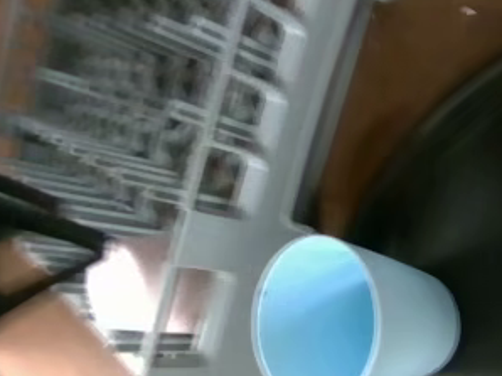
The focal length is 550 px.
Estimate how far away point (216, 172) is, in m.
0.315
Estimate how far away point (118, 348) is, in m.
0.362
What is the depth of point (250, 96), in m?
0.315
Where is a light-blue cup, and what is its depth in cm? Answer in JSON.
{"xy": [356, 314], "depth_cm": 28.7}
